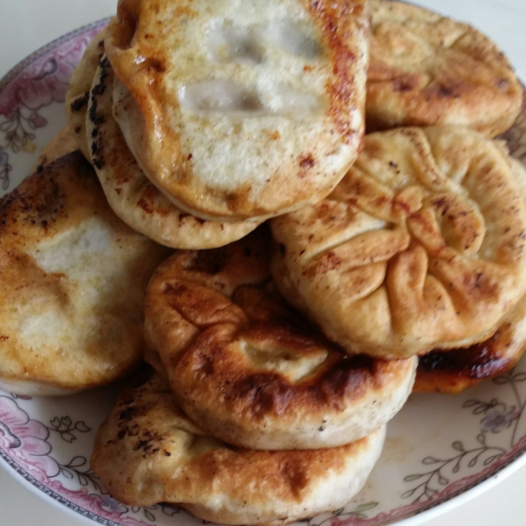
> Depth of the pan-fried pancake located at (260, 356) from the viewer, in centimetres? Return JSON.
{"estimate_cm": 28.4}
